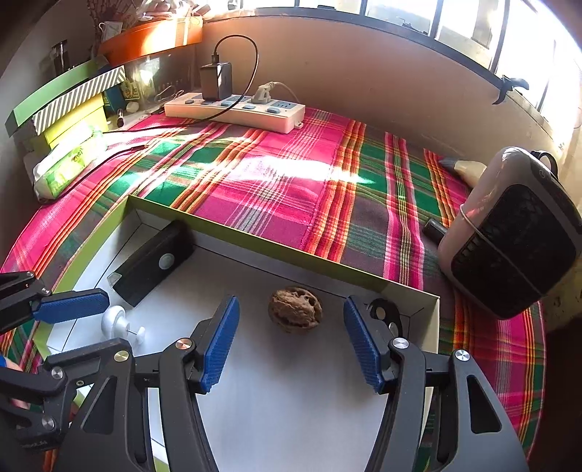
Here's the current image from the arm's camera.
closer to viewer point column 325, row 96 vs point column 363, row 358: Point column 363, row 358.
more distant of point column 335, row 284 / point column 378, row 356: Point column 335, row 284.
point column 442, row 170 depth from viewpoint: 0.293 meters.
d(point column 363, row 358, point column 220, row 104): 0.368 meters.
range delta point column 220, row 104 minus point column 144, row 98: -0.056 meters.
